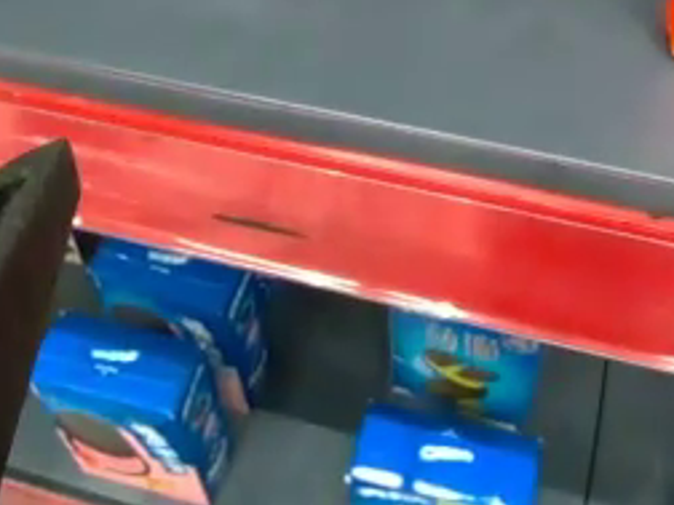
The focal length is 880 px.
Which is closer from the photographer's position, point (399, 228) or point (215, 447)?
point (399, 228)

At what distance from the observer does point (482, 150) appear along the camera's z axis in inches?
8.74

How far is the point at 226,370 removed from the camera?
567 mm

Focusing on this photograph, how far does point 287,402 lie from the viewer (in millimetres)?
632

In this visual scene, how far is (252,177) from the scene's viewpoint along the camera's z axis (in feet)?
0.78

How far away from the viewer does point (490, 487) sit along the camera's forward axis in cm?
47.6

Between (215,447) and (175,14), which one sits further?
(215,447)

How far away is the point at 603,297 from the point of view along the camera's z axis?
226 mm

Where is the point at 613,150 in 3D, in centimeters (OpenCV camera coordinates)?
(7.0, -2.6, 21.8)

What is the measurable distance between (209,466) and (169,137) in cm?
38.1

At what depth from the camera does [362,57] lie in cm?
24.6

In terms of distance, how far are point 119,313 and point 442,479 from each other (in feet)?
0.72

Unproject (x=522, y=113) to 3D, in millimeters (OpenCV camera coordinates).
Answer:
(49, -37, 229)

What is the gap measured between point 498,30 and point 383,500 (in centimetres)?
31.9

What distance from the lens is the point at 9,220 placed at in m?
0.10

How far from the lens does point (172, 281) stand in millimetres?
532

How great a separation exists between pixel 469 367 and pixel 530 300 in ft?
0.99

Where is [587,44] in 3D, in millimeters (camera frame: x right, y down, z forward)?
(71, -59, 243)

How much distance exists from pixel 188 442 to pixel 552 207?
1.213 ft

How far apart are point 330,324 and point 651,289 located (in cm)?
45.3
